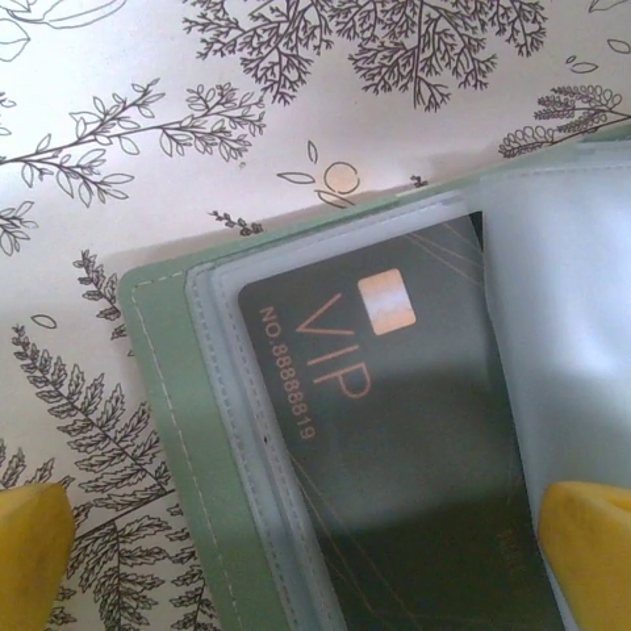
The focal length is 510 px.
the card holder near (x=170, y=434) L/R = left
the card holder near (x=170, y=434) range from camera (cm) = 9
